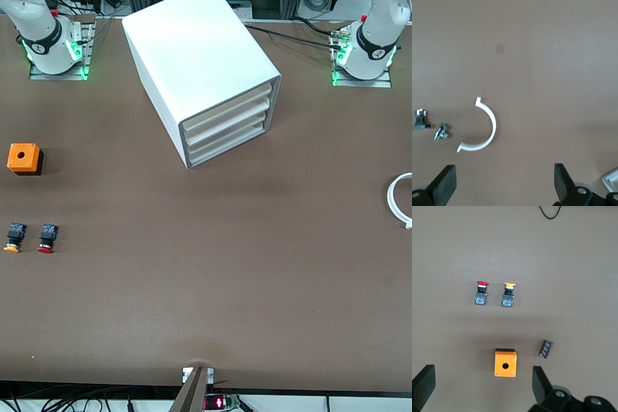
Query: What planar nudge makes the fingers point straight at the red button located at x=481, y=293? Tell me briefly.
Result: The move is 1.4 inches to the left and 2.7 inches up.
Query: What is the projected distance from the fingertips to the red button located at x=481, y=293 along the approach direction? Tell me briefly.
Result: 16.1 inches in the pointing direction.
